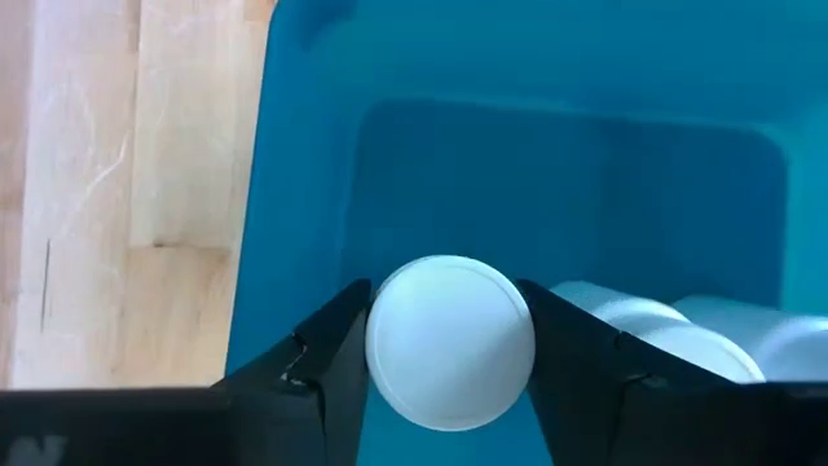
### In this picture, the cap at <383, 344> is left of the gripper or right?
Left, I think.

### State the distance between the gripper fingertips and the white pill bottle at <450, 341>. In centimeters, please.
approx 2.2 centimeters

